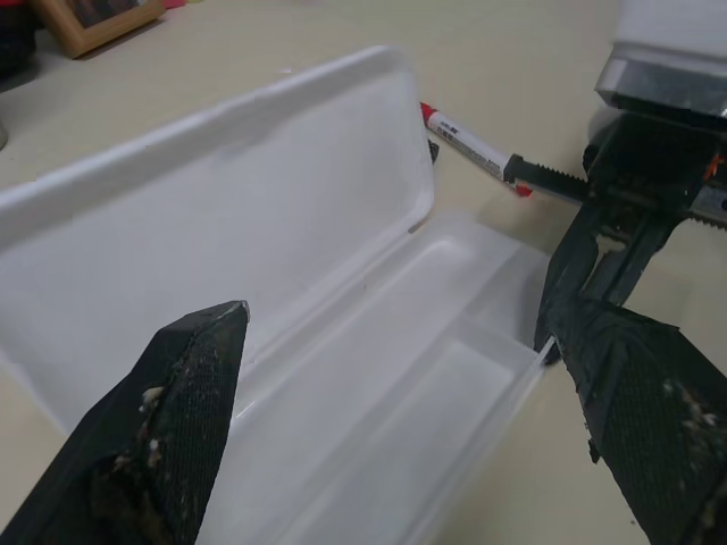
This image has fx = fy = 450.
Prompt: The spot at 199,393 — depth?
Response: 2.9 in

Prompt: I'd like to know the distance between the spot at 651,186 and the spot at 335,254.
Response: 5.9 in

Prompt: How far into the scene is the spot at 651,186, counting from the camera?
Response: 6.7 in

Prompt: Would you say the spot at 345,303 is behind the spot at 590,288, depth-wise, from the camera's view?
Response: yes

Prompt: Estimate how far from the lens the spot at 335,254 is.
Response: 9.7 in

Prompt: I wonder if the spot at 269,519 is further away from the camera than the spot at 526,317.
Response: no

